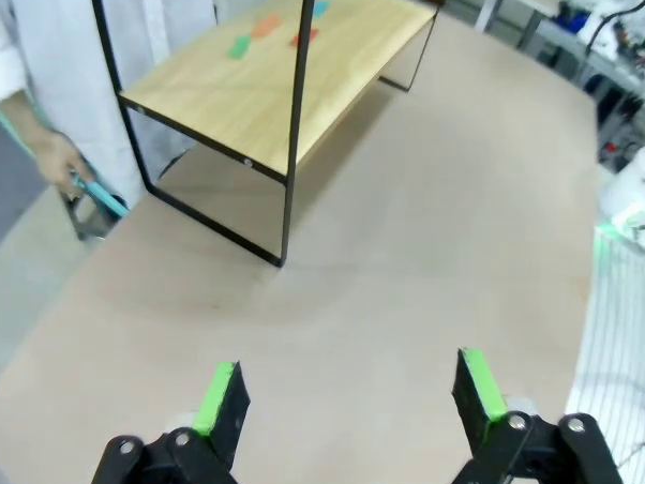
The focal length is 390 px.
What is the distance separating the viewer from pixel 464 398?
4.69 inches

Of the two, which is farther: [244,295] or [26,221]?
[26,221]

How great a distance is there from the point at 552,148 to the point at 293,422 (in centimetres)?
63.6

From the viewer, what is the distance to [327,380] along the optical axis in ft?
1.242

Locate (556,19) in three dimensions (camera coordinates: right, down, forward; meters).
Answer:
(1.126, -1.080, 1.416)

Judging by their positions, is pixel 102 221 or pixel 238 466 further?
pixel 102 221

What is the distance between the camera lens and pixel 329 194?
0.496 meters

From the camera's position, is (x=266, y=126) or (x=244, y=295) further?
(x=244, y=295)

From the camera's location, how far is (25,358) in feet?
1.096

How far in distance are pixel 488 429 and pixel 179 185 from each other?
1.519 ft

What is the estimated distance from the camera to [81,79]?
0.438 metres

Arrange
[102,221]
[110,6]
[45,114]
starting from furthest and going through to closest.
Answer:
1. [102,221]
2. [45,114]
3. [110,6]

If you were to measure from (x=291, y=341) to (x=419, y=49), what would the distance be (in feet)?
2.069

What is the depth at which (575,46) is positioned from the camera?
1370mm

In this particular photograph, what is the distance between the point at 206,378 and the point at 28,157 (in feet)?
6.090

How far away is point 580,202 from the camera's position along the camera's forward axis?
56.3 cm

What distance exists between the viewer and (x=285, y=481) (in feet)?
1.055

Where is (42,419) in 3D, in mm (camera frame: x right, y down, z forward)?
(-299, 187, 306)

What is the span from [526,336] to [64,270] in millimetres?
1526

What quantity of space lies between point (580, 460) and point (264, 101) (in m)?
0.345

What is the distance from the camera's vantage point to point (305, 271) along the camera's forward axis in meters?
0.437

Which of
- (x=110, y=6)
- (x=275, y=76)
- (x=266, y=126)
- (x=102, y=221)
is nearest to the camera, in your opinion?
(x=266, y=126)

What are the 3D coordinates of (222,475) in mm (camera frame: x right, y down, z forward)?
(-24, 56, 79)
